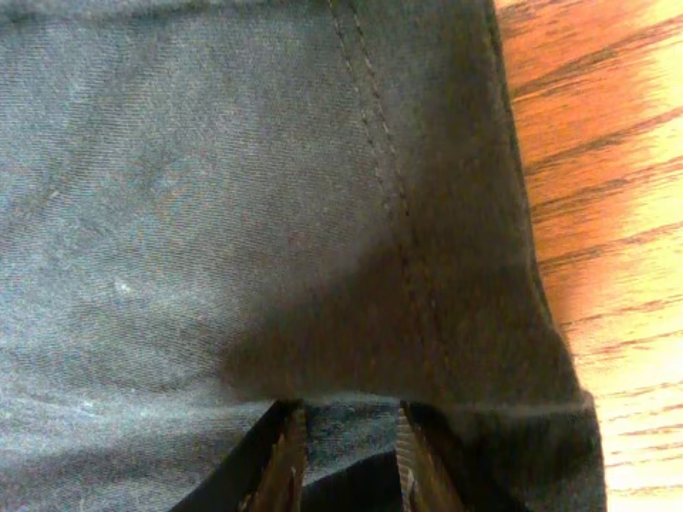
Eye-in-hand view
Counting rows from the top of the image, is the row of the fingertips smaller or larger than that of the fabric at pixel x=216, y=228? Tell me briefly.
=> The row number is larger for the fingertips.
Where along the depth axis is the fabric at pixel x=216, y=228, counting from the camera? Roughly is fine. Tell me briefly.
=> Estimated at 9 cm.
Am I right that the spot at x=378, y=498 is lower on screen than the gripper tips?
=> Yes.
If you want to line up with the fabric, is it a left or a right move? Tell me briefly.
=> Left!
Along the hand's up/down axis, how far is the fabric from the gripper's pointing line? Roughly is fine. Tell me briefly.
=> Approximately 4 cm up.
